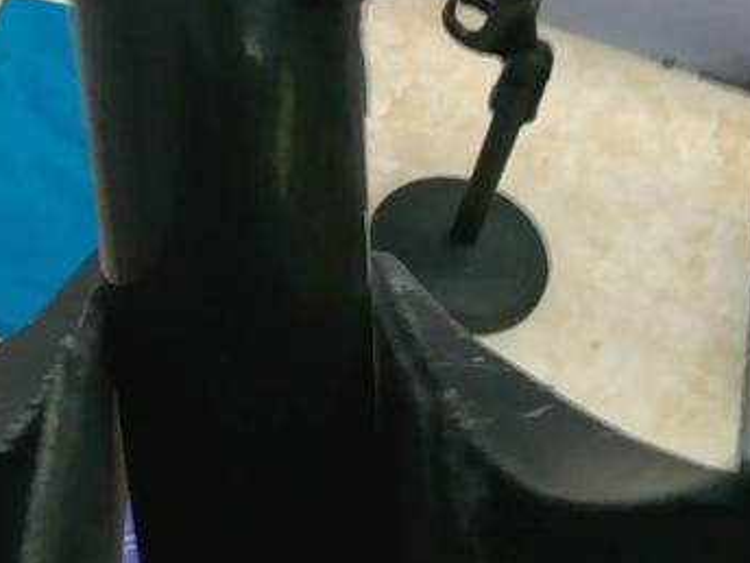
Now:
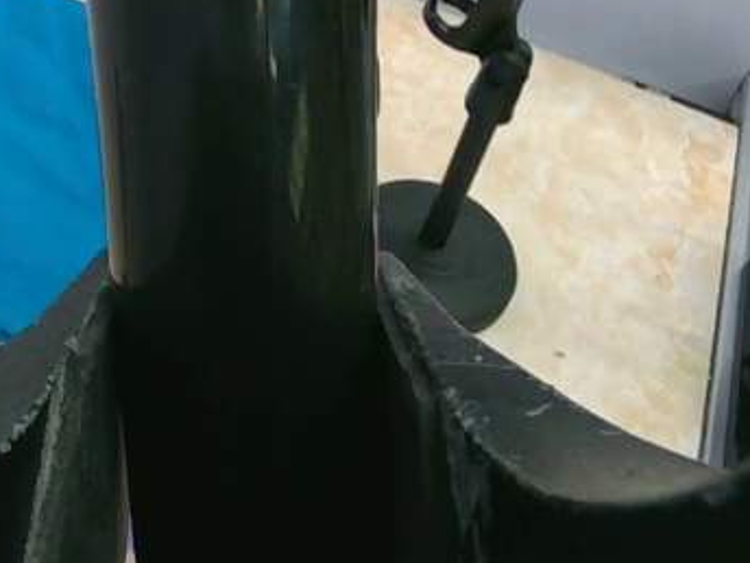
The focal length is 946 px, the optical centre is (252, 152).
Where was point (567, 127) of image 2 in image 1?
[595, 113]
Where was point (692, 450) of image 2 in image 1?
[731, 436]
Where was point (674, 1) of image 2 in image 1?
out of view
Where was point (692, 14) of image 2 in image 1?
out of view
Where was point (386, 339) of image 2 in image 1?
on the gripper
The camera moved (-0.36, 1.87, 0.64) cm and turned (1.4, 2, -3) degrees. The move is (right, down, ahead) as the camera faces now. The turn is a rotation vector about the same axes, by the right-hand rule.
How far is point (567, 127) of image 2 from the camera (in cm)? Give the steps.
Same point in image 1: (595, 113)
Lens distortion: small
Corrected for the turn = (595, 113) rotated by (-1.4, -2, 3) degrees = (559, 153)
Parallax in y = 153 - 127 = 26 px
Pixels from centre = 153 - 152 = 1 px
Depth = (focal length · move down - pixels from centre · move ahead) / parallax = (946 · 1.87 - 1 · 0.64) / 26 = (1769.02 - 0.64) / 26 = 1768.38 / 26 = 68.0 cm
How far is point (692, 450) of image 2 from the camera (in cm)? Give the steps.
Same point in image 1: (731, 436)
Lens distortion: small
Corrected for the turn = (731, 436) rotated by (-1.4, -2, 3) degrees = (678, 480)
Parallax in y = 480 - 450 = 30 px
Pixels from centre = 480 - 152 = 328 px
Depth = (focal length · move down - pixels from centre · move ahead) / parallax = (946 · 1.87 - 328 · 0.64) / 30 = (1769.02 - 209.92) / 30 = 1559.1 / 30 = 52.0 cm
